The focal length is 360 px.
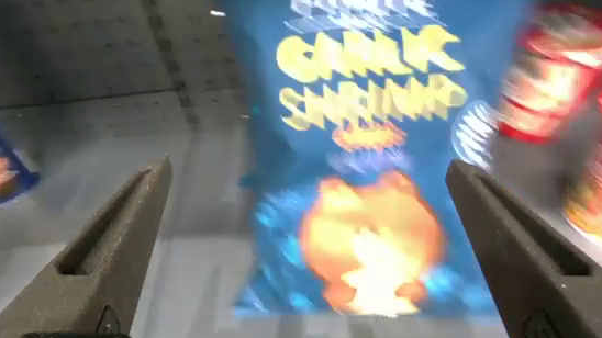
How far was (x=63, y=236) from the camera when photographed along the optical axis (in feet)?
1.198

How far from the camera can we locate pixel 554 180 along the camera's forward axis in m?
0.387

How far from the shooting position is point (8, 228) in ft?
1.249

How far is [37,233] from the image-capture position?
14.67 inches

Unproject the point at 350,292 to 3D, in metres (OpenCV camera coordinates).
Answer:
(0.033, 0.083, 0.240)

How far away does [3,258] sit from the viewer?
1.160 feet

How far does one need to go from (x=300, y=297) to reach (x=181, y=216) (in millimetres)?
186

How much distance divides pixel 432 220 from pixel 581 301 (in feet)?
0.510

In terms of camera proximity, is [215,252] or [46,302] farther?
[215,252]

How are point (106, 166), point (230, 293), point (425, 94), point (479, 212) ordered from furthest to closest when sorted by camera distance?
point (106, 166) → point (230, 293) → point (425, 94) → point (479, 212)

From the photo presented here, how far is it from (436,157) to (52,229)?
388 mm

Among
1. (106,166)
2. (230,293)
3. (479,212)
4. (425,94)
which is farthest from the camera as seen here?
(106,166)

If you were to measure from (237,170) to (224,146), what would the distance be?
0.040 metres

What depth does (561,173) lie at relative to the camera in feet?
1.293

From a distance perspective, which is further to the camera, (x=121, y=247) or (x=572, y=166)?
(x=572, y=166)

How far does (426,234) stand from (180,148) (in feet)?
1.031

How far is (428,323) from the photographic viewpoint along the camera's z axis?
27.6 cm

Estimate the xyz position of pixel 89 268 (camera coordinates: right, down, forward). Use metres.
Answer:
(-0.046, 0.022, 0.076)

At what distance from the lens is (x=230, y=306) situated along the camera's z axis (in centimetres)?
30.3

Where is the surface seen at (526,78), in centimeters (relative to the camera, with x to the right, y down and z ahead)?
(24.8, -10.0, 40.7)

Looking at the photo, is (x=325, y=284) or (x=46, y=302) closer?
(x=46, y=302)

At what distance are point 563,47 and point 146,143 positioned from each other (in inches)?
18.42

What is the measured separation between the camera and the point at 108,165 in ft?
1.405
